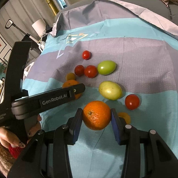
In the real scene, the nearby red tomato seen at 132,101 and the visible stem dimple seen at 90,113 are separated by 7.5 centimeters, point to point.
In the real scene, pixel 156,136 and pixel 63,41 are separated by 48.7 centimeters, point to point.
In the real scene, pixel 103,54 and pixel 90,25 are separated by 32.1 centimeters, point to point.
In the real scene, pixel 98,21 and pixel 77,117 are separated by 49.1 centimeters, point to point.
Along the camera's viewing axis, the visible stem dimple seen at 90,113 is 10.1 centimeters out.
